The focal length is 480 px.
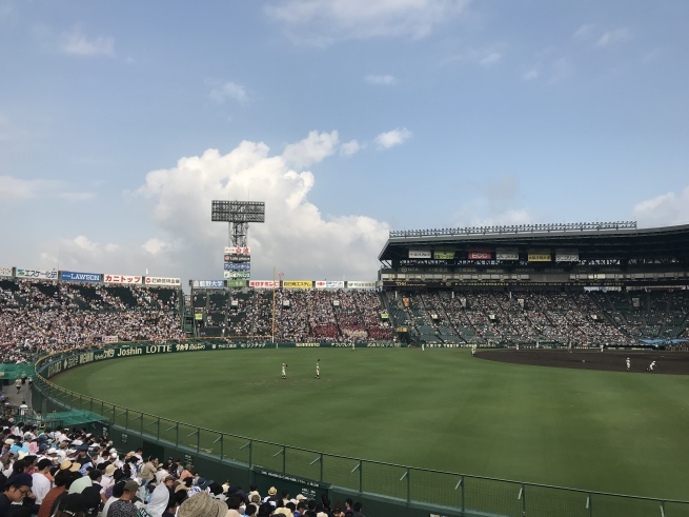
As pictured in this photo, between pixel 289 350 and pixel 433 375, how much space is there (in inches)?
1401

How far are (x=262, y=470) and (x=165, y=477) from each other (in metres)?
4.62

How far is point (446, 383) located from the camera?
38906 mm

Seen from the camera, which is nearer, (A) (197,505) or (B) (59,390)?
(A) (197,505)

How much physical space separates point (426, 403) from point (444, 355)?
36009mm

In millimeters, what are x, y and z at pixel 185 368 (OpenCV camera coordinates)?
(-16417, 11307, 49281)

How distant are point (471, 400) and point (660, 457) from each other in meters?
12.9

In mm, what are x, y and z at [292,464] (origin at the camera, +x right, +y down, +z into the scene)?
(-1921, 7682, 17766)

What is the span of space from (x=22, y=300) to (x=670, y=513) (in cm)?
8047

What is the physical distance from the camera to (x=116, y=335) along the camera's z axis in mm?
70938

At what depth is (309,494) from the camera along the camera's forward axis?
13.9 metres

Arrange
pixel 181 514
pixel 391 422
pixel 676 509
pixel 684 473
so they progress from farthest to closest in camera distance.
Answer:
pixel 391 422 > pixel 684 473 > pixel 676 509 > pixel 181 514

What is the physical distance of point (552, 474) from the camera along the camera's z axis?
17391mm

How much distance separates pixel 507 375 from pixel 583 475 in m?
27.5

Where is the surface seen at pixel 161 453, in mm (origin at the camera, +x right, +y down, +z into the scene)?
(-7084, 7532, 18453)

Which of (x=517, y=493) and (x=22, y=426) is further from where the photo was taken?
(x=22, y=426)

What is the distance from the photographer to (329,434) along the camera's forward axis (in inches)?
893

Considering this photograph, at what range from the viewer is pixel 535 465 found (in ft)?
60.1

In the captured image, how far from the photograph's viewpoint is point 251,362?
54.7 metres

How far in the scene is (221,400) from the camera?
31.2 m

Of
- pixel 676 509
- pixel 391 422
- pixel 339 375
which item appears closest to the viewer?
pixel 676 509

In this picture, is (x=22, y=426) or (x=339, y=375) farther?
(x=339, y=375)

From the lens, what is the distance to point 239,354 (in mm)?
66375
